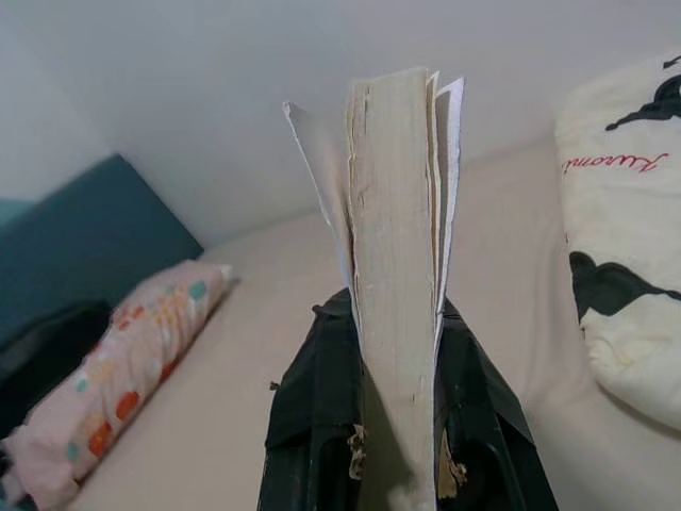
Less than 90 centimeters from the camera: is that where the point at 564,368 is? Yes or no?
yes
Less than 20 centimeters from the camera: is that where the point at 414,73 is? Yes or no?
yes
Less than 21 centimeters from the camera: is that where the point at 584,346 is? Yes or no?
no
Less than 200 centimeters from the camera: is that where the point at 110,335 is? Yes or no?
yes
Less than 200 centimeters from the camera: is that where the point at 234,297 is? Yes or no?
yes
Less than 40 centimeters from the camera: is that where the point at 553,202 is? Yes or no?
no
